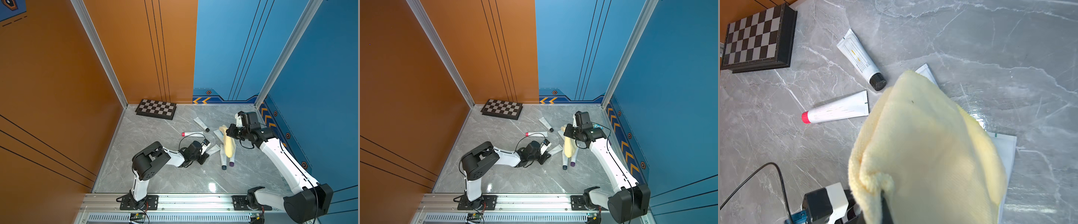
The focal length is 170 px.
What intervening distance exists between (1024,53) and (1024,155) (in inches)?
5.38

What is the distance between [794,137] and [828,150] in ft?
0.385

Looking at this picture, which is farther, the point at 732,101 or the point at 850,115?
the point at 732,101

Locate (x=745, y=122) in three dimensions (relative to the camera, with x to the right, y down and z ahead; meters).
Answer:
(-0.499, 0.033, 0.475)

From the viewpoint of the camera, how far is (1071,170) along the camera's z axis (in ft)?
0.787

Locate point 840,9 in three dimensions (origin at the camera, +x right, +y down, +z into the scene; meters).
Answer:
(-0.148, -0.239, 0.399)

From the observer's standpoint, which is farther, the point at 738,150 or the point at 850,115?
the point at 738,150

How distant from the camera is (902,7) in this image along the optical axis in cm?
34.3

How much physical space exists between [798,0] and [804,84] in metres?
0.251

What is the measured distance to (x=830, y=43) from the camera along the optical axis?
0.397 m

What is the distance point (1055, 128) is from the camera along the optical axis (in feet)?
0.819

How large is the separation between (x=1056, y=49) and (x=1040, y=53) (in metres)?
0.016

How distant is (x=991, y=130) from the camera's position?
0.270m

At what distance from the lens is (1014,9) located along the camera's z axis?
0.925 ft

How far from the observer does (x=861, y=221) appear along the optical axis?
7.4 cm

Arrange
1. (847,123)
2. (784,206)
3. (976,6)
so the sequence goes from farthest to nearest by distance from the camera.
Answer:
(784,206)
(847,123)
(976,6)

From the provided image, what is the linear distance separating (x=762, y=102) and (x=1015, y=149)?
0.615 m

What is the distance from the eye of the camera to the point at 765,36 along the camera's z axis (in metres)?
0.431

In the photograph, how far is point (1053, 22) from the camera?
0.871 ft

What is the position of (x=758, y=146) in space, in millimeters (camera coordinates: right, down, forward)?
(-418, 96, 439)

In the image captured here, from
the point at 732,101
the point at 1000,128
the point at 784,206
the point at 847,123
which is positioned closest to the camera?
the point at 1000,128

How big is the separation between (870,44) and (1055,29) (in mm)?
294
